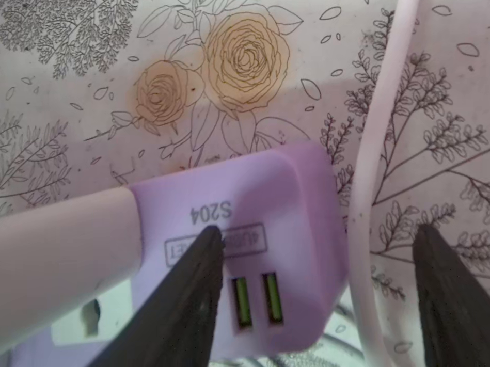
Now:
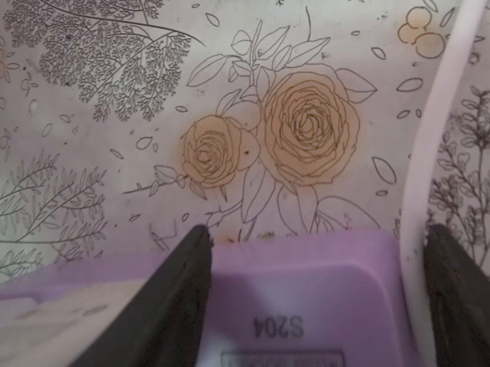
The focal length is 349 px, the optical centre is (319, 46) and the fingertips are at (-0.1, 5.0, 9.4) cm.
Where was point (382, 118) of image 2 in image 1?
[308, 45]
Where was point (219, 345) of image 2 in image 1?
[163, 236]
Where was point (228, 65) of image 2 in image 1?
[174, 14]
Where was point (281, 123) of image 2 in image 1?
[222, 60]
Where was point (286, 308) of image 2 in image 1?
[219, 198]
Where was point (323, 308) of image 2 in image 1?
[249, 192]
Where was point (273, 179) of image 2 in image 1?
[217, 110]
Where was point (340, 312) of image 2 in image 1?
[258, 190]
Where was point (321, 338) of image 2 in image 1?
[246, 216]
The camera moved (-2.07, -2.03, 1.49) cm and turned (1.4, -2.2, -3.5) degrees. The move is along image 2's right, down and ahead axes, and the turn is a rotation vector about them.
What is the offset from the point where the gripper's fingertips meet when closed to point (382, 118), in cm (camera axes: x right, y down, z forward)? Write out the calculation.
In image 1: (308, 45)
Lens distortion: small
Corrected for the turn = (308, 45) rotated by (-1.4, 2.2, 3.5) degrees = (321, 53)
Shift in y = 53 - 118 = -65 px
Pixels from centre = 53 - 46 = 7 px
Depth = (focal length * move down - pixels from centre * move ahead) / shift = (349 * (-2.03) - 7 * 1.49) / (-65) = (-708.47 - 10.43) / (-65) = -718.9 / (-65) = 11.1 cm
Right of the camera ≈ 2.0 cm
Down from the camera ≈ 2.1 cm
From the fingertips = (right, down, depth) - fingertips = (2.0, 2.1, 11.1) - (-0.1, 5.0, 9.4) = (2.1, -2.9, 1.7) cm
Would the fingertips close on that exact spot? no
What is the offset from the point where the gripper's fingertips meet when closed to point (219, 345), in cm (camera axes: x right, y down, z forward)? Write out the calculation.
In image 1: (163, 236)
Lens distortion: small
Corrected for the turn = (163, 236) rotated by (-1.4, 2.2, 3.5) degrees = (165, 234)
Shift in y = 234 - 345 = -111 px
Pixels from centre = 234 - 46 = 188 px
Depth = (focal length * move down - pixels from centre * move ahead) / shift = (349 * (-2.03) - 188 * 1.49) / (-111) = (-708.47 - 280.12) / (-111) = -988.59 / (-111) = 8.9 cm
Right of the camera ≈ -2.6 cm
Down from the camera ≈ 7.1 cm
From the fingertips = (right, down, depth) - fingertips = (-2.6, 7.1, 8.9) - (-0.1, 5.0, 9.4) = (-2.5, 2.1, -0.5) cm
Would the fingertips close on that exact spot? maybe
